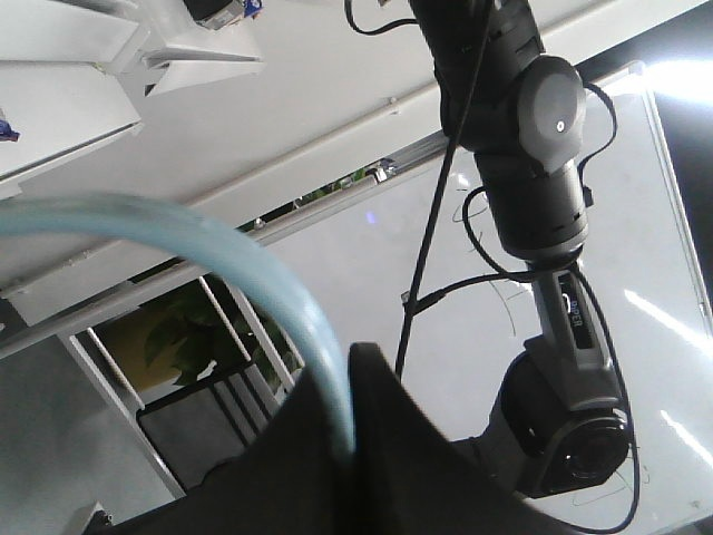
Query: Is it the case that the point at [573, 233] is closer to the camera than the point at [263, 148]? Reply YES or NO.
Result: YES
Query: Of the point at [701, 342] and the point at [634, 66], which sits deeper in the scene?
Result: The point at [701, 342]
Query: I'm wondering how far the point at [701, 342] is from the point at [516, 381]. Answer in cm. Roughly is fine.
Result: 98 cm
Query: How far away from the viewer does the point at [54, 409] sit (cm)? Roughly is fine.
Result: 168 cm
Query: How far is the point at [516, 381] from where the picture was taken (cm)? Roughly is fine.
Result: 44 cm
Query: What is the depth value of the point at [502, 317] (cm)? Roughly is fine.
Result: 115 cm
